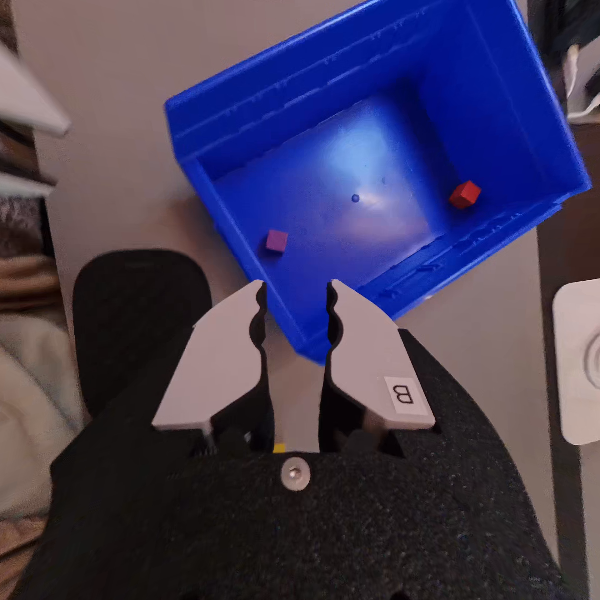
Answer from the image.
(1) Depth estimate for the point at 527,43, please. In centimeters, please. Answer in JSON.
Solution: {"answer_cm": 20.5}
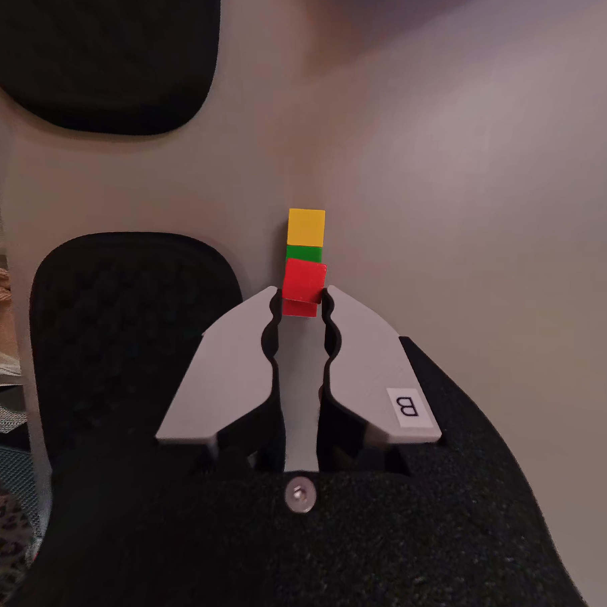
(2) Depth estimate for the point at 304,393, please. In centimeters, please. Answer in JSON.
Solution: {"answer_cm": 18.5}
